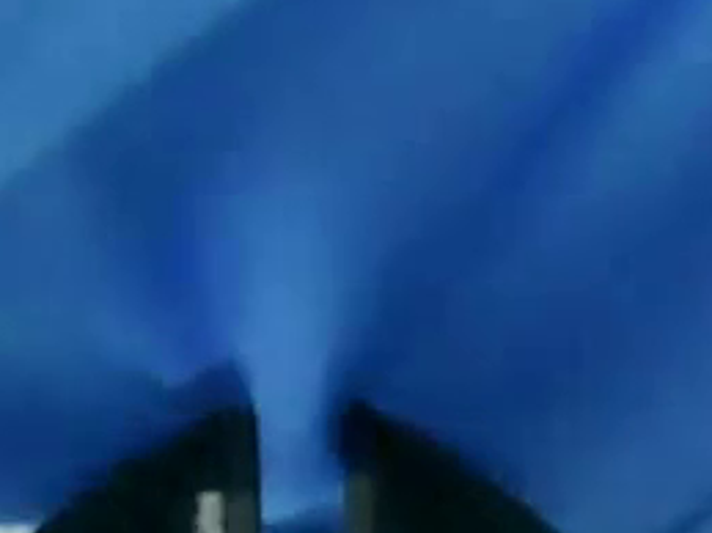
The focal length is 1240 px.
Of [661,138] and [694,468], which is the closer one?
[661,138]

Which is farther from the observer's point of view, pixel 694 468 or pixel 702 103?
pixel 694 468

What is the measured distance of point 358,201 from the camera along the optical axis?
0.113 m

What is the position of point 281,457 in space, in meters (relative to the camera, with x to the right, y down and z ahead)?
(-0.008, 0.019, 0.126)

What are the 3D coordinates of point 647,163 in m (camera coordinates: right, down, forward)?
(0.028, -0.010, 0.120)

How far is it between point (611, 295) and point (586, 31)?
2.9 cm

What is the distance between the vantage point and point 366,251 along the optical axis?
11.6 centimetres

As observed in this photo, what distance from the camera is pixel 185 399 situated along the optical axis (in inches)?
4.72

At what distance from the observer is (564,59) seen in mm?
113

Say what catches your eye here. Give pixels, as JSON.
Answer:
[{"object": "blue shirt", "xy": [356, 105]}]

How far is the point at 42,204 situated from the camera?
10.8 centimetres

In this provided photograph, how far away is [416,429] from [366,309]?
16 millimetres

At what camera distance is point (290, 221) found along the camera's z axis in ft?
0.370

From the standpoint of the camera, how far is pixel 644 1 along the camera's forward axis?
0.111 metres

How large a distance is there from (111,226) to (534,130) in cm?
4.0

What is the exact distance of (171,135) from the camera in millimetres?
107

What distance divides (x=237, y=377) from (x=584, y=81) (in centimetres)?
4.3
